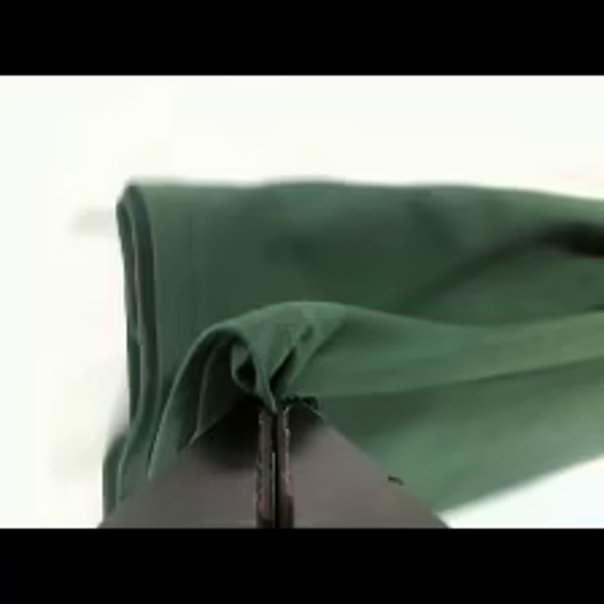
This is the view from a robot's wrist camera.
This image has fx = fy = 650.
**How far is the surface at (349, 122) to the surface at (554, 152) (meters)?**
0.140 m

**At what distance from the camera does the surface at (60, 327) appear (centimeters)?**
21.4 cm

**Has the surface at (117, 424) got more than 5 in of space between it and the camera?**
yes

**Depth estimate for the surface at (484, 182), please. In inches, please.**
12.6 in

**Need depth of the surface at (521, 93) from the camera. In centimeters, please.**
32.5 cm

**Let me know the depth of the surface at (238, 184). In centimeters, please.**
24.4 cm

